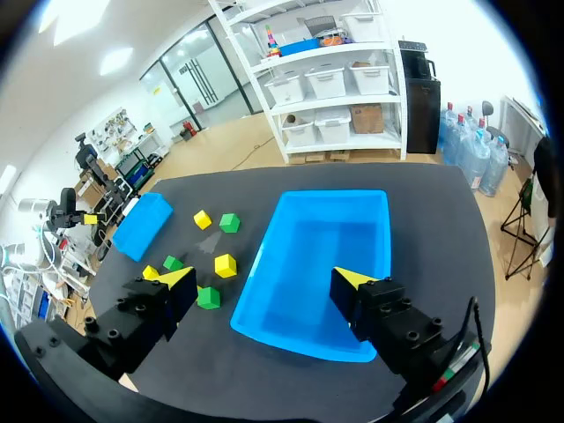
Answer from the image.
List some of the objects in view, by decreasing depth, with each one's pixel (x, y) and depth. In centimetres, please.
- white plastic storage box: [302, 132]; 150.9 cm
- white plastic storage box: [332, 123]; 133.7 cm
- cardboard box: [367, 119]; 130.4 cm
- white plastic storage box: [287, 88]; 124.6 cm
- white plastic storage box: [326, 80]; 107.3 cm
- white plastic storage box: [368, 79]; 94.2 cm
- small blue bin: [136, 233]; 44.1 cm
- yellow cube: [202, 218]; 42.8 cm
- green cube: [229, 223]; 38.1 cm
- yellow cube: [151, 273]; 36.3 cm
- green cube: [172, 263]; 35.9 cm
- yellow cube: [225, 264]; 31.0 cm
- green cube: [208, 298]; 27.3 cm
- large blue tray: [285, 302]; 25.5 cm

